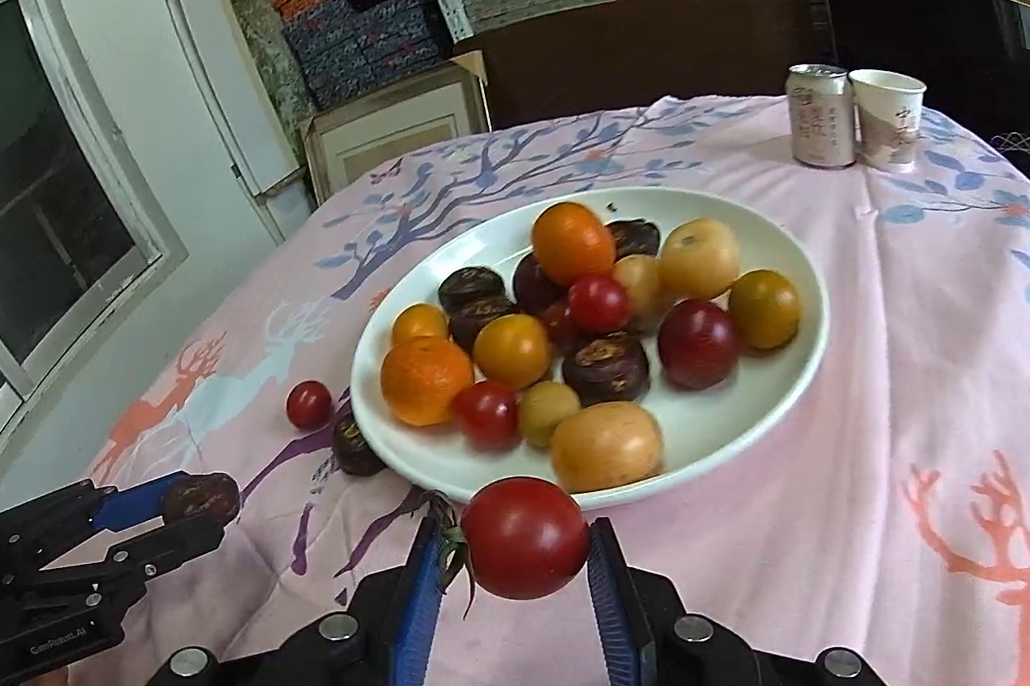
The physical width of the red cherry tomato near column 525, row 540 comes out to 2.9 centimetres.
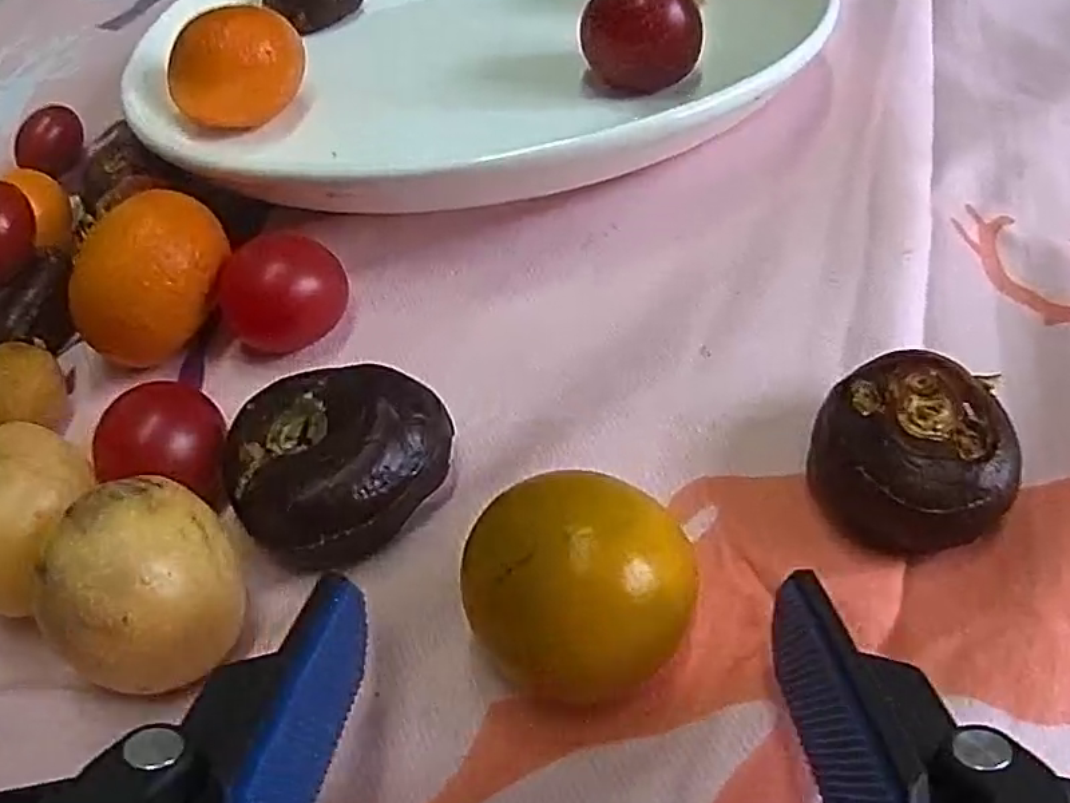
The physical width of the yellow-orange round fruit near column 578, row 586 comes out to 3.7 centimetres.
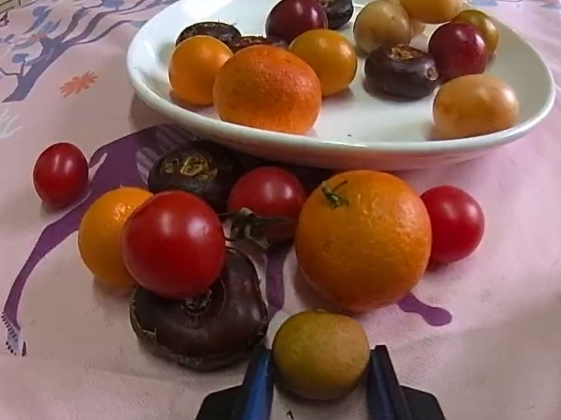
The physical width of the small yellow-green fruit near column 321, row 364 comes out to 2.8 centimetres.
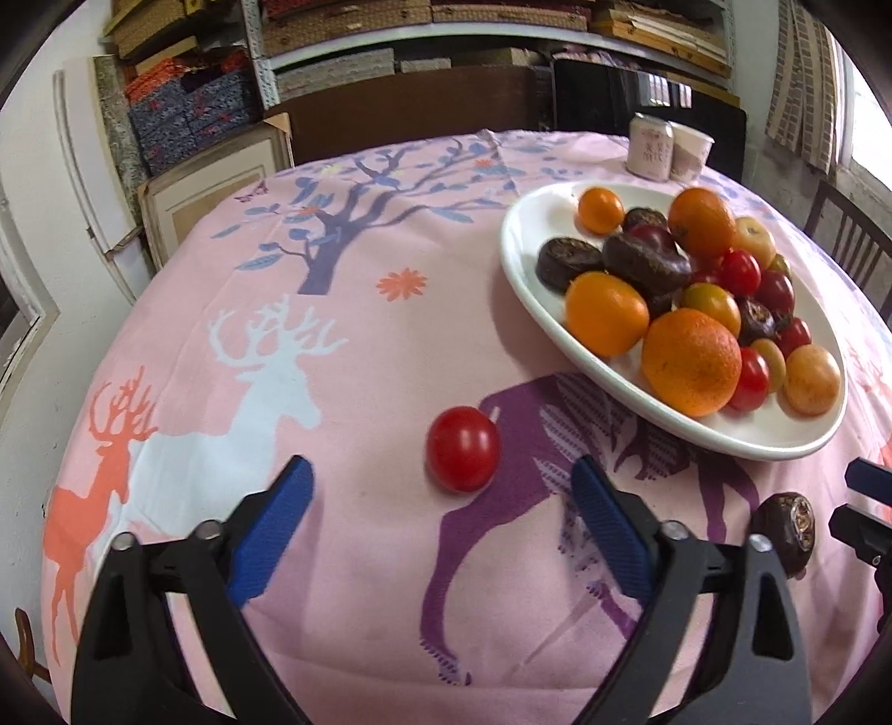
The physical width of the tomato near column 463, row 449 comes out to 2.7 centimetres.
